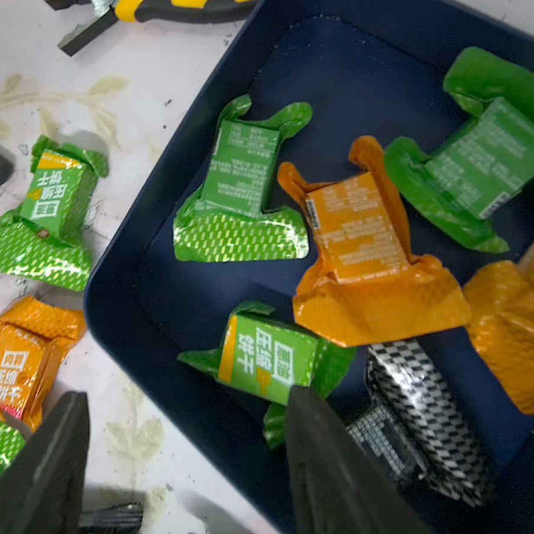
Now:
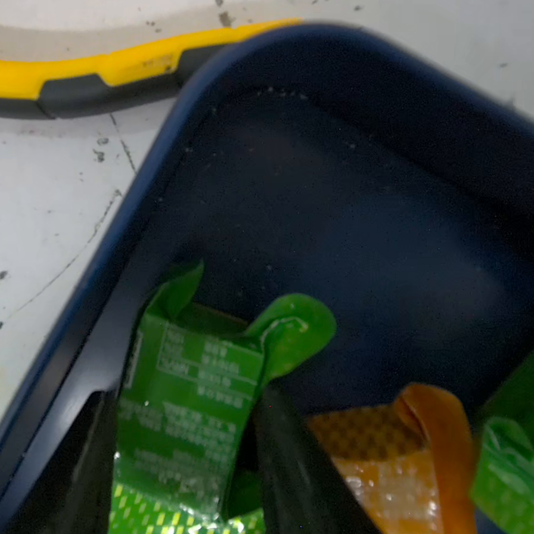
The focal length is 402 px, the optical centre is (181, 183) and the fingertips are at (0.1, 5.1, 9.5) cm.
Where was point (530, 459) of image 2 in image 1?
[422, 163]
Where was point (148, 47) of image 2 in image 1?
out of view
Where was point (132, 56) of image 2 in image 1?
out of view
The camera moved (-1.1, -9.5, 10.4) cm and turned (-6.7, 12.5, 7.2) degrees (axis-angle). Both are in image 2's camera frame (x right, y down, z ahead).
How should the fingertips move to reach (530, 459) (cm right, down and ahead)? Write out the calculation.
In image 1: (422, 163)
Lens distortion: small
With the camera's turn undone = (422, 163) rotated by (6.7, -12.5, -7.2) degrees = (311, 97)
Parallax in y = 97 - 459 = -362 px
Pixels from centre = 97 - 183 = -86 px
Depth = (focal length · move down - pixels from centre · move ahead) / parallax = (402 · (-9.5) - (-86) · 10.4) / (-362) = (-3819 - (-894.4)) / (-362) = -2924.6 / (-362) = 8.1 cm
Right of the camera ≈ 7.0 cm
Down from the camera ≈ 5.2 cm
Offset = (right, down, depth) - fingertips = (7.0, 5.2, 8.1) - (0.1, 5.1, 9.5) = (6.9, 0.1, -1.4) cm
Between the fingers? no
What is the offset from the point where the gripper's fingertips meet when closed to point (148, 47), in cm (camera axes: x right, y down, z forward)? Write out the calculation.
In image 1: out of view, so can't triangulate
Depth by eye ≈ 10.0 cm
Right of the camera ≈ -0.8 cm
Down from the camera ≈ -3.2 cm
Offset = (right, down, depth) - fingertips = (-0.8, -3.2, 10.0) - (0.1, 5.1, 9.5) = (-0.9, -8.3, 0.5) cm
Between the fingers? no
